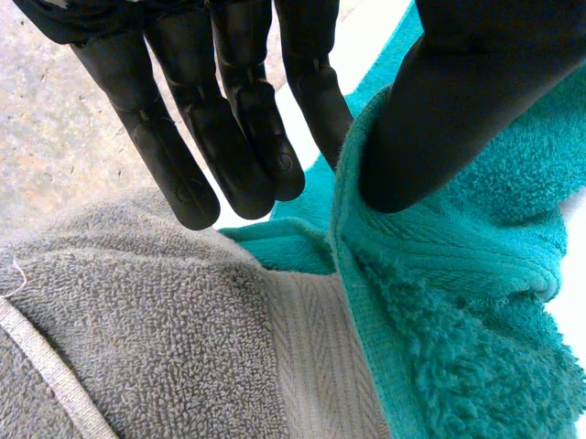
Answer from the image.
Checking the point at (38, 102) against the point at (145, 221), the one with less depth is the point at (145, 221).
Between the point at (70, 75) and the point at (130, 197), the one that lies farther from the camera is the point at (70, 75).
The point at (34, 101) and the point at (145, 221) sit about 44 centimeters from each other.
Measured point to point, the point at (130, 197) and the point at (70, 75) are 40 centimeters apart.
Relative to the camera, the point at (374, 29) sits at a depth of 60 centimeters.
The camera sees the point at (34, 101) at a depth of 51 centimeters.
